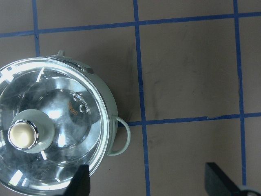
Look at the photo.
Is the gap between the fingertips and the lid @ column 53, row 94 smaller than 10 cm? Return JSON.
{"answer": false}
